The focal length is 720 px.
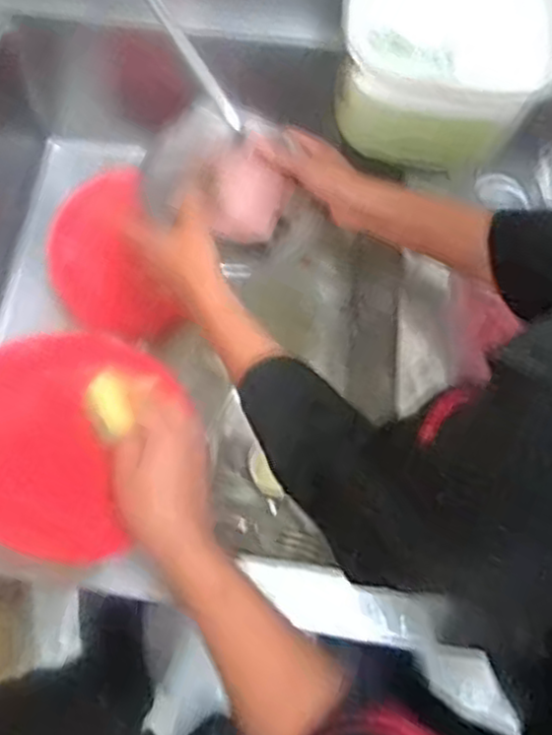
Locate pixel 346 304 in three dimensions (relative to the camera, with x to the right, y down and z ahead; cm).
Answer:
(10.0, -9.7, 106.4)

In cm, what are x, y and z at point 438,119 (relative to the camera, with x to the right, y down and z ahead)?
(17.6, -27.4, 77.8)

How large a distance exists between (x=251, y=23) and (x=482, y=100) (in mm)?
299

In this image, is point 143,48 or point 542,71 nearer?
point 542,71

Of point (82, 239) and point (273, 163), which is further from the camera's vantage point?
point (82, 239)

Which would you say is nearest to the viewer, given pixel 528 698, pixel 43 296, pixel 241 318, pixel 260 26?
pixel 241 318

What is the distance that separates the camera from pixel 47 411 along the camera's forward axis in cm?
66.0

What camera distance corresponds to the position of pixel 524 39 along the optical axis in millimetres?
751

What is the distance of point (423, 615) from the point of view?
2.404 ft

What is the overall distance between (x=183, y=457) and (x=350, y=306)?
545 mm

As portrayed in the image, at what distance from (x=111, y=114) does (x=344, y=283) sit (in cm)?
44.4

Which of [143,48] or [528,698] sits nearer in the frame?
[528,698]

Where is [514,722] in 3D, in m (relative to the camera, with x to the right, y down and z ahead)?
(0.190, 0.283, 0.670)

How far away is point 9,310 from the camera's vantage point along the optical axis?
104.2cm

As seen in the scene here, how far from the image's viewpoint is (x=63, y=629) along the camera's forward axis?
1368mm

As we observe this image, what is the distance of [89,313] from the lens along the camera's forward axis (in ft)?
3.181

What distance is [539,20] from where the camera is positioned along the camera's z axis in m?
0.748

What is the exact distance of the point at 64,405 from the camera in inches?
26.20

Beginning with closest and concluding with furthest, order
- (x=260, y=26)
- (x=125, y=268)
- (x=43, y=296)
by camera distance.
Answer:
1. (x=260, y=26)
2. (x=125, y=268)
3. (x=43, y=296)

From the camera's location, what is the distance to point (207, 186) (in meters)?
0.745

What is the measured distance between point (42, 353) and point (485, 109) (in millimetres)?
522

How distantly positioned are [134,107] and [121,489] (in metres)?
0.701

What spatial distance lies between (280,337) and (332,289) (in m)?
0.104
